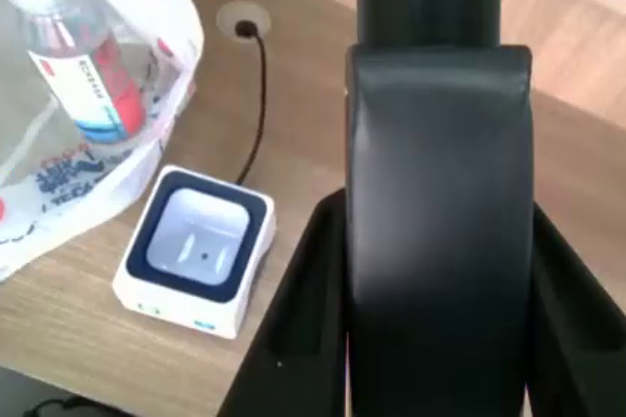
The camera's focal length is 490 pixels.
**Shifting the white barcode scanner at (199, 245) which way, right or left in the camera view, would widen the horizontal gap between it and the bottle at (64, 23)?**
Right

**If a divider were set up midway between the white barcode scanner at (199, 245) and the bottle at (64, 23), which compartment would the bottle at (64, 23) end up in, from the camera's view: left or right?**
Left

**Assuming grippers parked at each side edge of the image and the closer one picks things up, will the left gripper pick up the bag at (15, 186)?**
Yes

